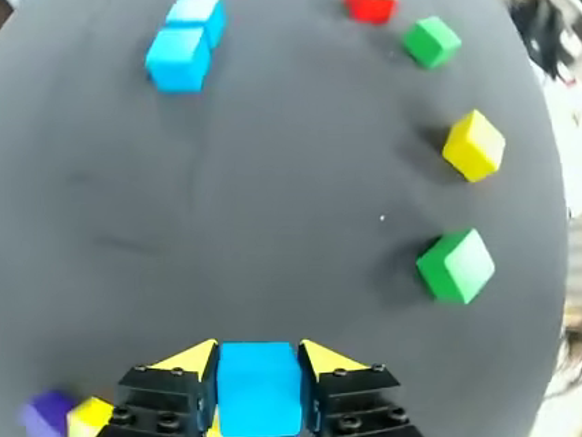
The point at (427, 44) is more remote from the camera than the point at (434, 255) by 23mm.
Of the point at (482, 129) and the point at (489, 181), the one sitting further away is the point at (489, 181).
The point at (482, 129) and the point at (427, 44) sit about 77mm from each other.
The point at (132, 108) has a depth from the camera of 158mm.
